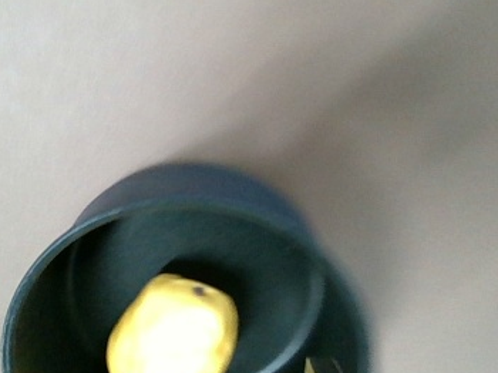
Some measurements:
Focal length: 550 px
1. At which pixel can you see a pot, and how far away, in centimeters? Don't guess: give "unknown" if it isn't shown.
51,306, 31 cm
